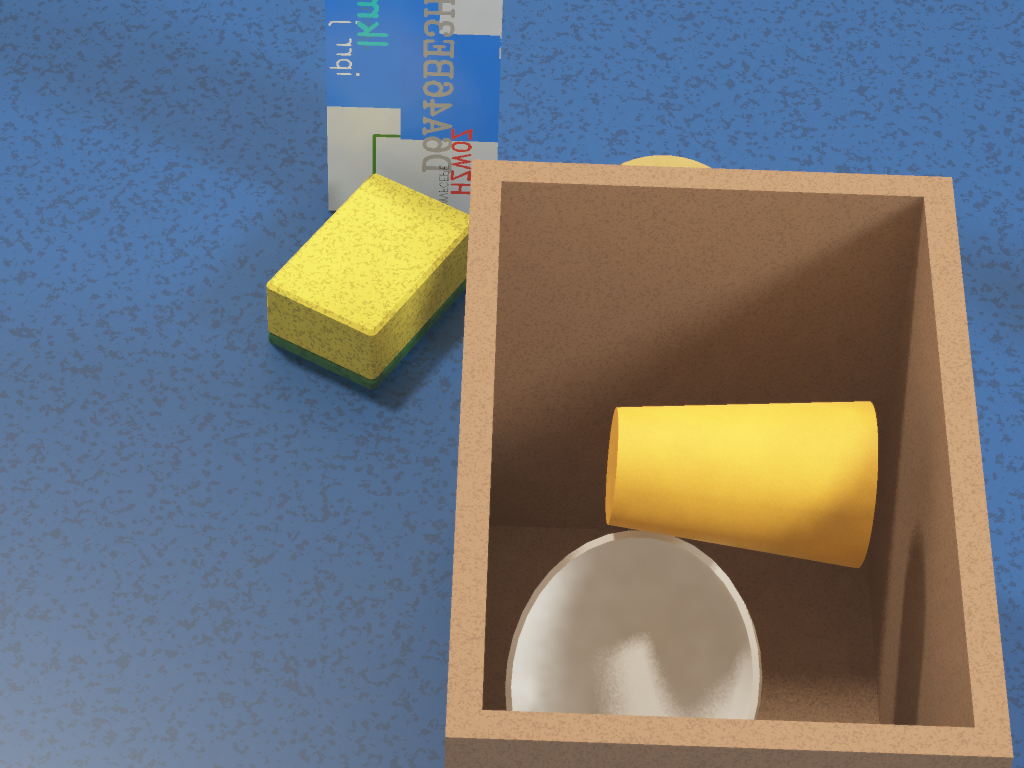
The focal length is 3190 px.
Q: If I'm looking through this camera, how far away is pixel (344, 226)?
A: 1.56 metres
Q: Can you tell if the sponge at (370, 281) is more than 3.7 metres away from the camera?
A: no
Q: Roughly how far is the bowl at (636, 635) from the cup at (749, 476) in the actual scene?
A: 0.10 metres
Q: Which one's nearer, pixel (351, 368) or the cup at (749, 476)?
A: the cup at (749, 476)
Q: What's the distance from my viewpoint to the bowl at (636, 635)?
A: 1.32 metres
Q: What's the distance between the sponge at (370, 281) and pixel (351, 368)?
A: 0.04 metres
